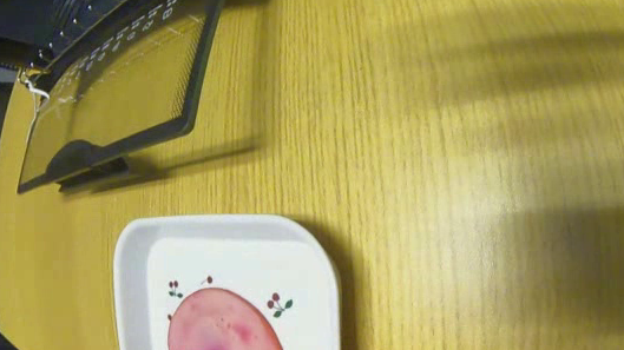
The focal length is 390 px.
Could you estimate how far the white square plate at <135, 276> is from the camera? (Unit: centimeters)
approximately 20.5 cm

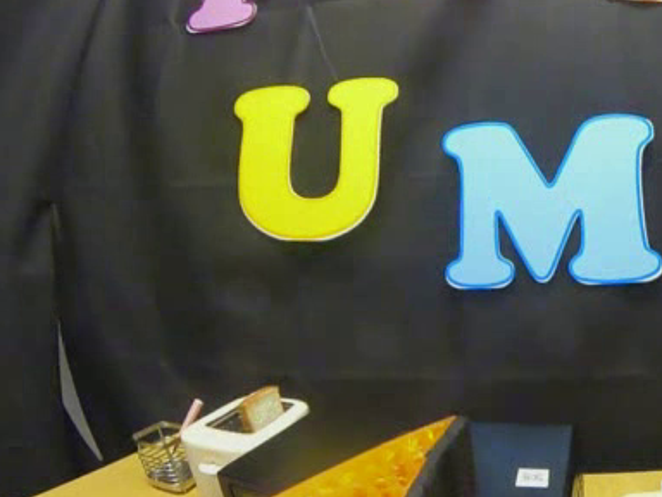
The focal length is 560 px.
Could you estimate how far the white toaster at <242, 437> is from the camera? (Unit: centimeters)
approximately 68.1 cm

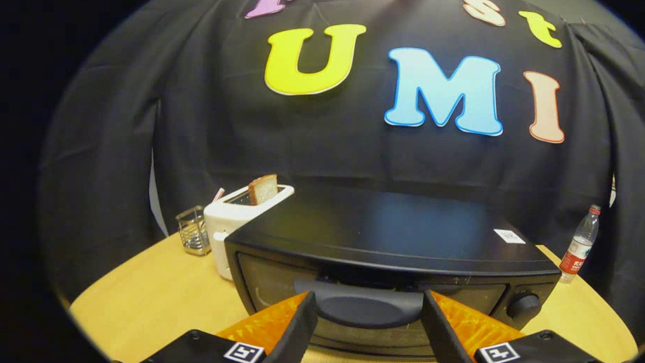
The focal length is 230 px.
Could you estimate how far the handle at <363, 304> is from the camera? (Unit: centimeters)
approximately 12.2 cm

